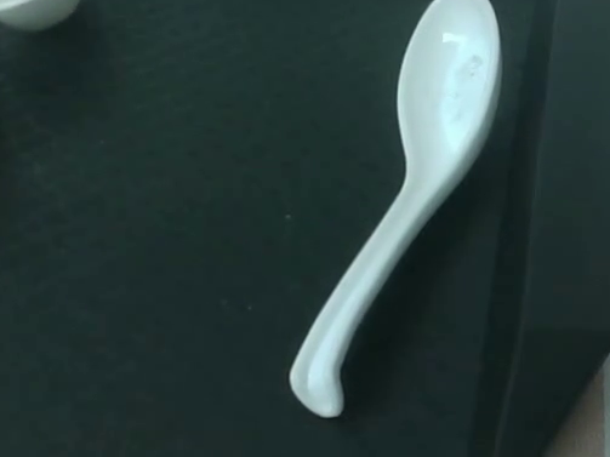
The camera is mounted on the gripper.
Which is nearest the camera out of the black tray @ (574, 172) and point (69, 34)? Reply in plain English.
Of the black tray @ (574, 172) and point (69, 34), nearest the camera position is the black tray @ (574, 172).
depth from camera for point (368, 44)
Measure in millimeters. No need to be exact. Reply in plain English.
In this image, the depth of point (368, 44) is roughly 415 mm.
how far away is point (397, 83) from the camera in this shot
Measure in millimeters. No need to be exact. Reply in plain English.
Point (397, 83) has a depth from the camera of 394 mm.
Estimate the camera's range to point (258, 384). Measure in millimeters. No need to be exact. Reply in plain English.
Point (258, 384) lies at roughly 302 mm from the camera.
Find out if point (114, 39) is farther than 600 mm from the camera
no
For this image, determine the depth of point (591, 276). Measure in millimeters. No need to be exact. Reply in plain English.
Relative to the camera, point (591, 276) sits at a depth of 267 mm.
